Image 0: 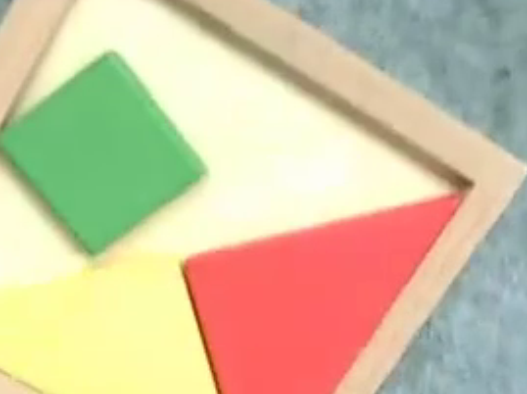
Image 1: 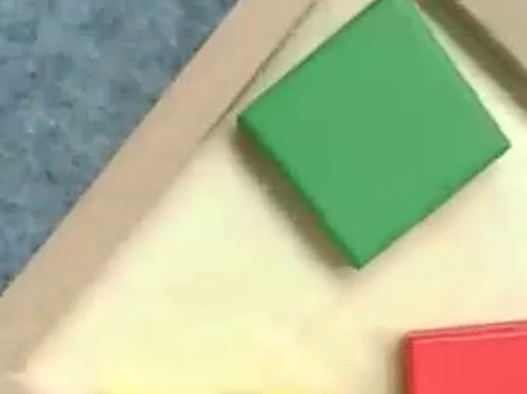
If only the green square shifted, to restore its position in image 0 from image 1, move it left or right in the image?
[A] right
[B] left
[B]
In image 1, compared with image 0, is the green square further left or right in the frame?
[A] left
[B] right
[B]
